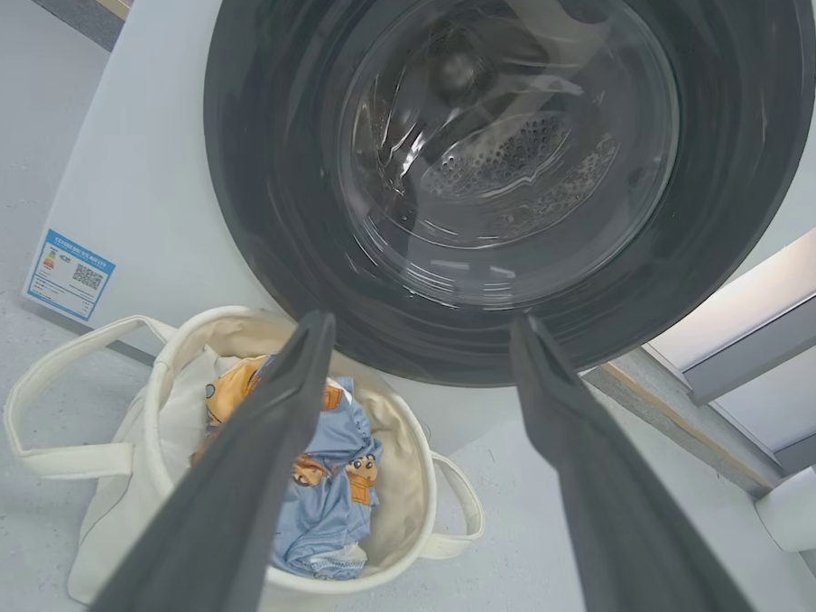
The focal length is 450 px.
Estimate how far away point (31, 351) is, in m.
0.481
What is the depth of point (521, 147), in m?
0.416
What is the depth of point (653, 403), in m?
1.617
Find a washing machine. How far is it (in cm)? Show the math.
Position in the image: (421, 148)
Edge pixels: (52, 206), (777, 206)
Size in the image = 777 − 52 = 725 px
Physical size ≈ 65.9 cm
Depth = focal length × physical size ÷ size in the image = 450 × 65.9 ÷ 725 = 40.9 cm
